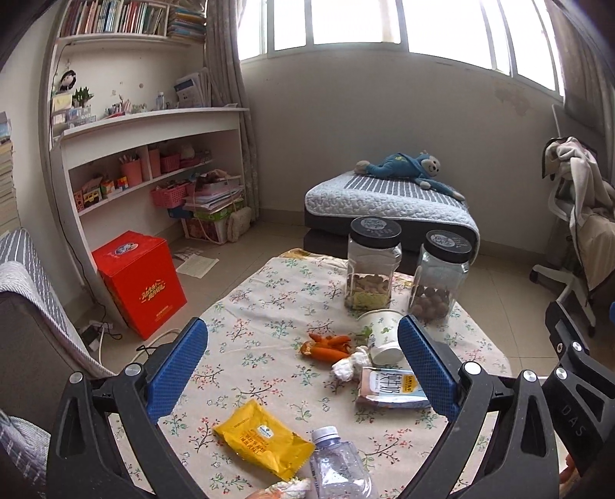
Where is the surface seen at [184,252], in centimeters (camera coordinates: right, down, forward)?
(-67.0, -0.9, 122.6)

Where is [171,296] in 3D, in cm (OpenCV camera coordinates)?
(-49.2, 16.0, 78.5)

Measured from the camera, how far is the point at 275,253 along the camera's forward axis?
1.193m

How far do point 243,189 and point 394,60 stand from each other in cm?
112.0

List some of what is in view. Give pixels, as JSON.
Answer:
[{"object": "plastic bottle", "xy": [339, 466]}]

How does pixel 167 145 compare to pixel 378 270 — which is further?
pixel 167 145

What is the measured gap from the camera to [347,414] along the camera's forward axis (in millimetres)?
270

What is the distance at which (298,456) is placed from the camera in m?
0.193

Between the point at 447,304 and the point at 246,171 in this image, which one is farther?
the point at 246,171

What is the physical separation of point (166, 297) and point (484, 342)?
962mm

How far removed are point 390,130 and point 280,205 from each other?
0.804 meters

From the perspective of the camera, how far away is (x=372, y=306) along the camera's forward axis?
0.440 m

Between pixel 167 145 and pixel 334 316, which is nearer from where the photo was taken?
pixel 334 316

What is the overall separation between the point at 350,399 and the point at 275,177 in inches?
51.48

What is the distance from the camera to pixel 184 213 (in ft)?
4.017

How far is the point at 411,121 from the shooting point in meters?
0.961

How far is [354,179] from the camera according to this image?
2.901 feet

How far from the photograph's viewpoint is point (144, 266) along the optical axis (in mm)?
654
